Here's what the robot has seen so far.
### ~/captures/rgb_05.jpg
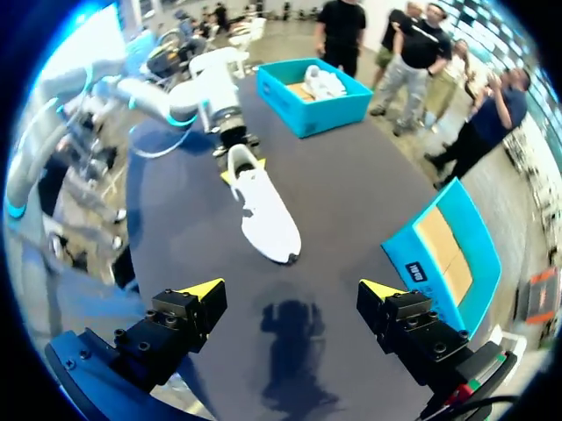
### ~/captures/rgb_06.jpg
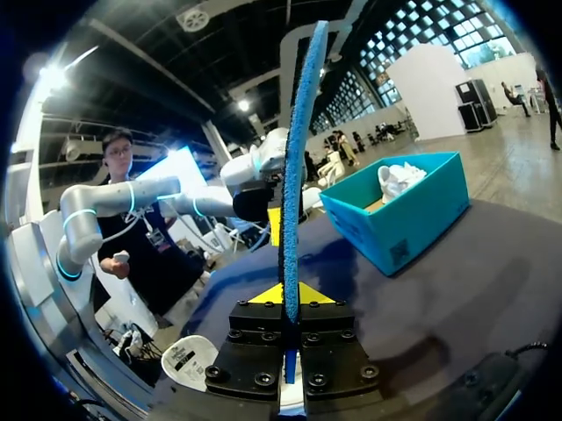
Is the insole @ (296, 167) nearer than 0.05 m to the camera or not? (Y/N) N.
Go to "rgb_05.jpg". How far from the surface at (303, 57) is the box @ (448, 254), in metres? 3.754 m.
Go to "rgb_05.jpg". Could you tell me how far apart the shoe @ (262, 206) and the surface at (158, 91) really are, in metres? 0.528 m.
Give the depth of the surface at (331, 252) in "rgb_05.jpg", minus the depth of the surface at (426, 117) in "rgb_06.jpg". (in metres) -3.346 m.
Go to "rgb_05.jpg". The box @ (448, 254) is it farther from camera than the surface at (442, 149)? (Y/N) N.
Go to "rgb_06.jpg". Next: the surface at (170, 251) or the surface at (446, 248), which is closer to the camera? The surface at (446, 248).
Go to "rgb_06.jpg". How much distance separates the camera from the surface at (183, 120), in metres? 4.658 m.
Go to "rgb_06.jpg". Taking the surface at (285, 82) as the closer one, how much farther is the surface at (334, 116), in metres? 1.408 m.
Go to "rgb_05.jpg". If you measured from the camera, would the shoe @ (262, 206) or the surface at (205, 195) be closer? The shoe @ (262, 206).
